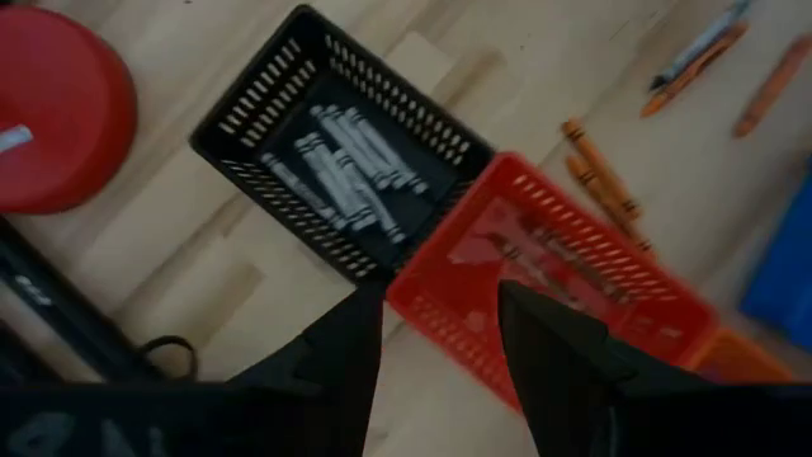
**Hey, could you tell me where the grey crayon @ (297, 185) sits relative to the gripper camera? Give me x, y, z in centimetres, with the axes defined as x right, y up, z forward.**
(-7.7, 3.2, 28.4)

